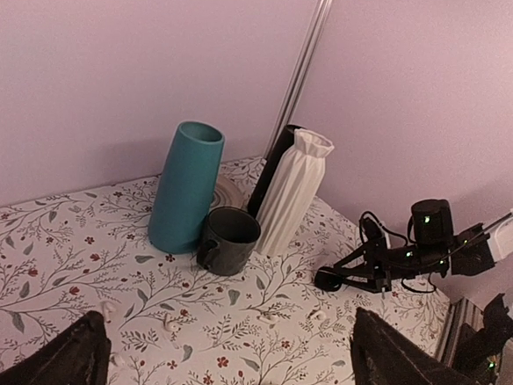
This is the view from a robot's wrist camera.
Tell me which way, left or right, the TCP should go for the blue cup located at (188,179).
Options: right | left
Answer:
left
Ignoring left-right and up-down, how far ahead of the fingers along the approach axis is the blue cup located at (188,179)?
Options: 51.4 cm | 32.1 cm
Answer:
32.1 cm
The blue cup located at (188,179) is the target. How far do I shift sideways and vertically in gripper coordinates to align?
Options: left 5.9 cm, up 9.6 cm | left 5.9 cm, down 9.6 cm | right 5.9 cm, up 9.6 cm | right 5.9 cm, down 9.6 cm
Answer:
left 5.9 cm, down 9.6 cm
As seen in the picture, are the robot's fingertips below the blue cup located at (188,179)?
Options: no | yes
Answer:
yes
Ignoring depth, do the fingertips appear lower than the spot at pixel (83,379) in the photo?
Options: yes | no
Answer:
no
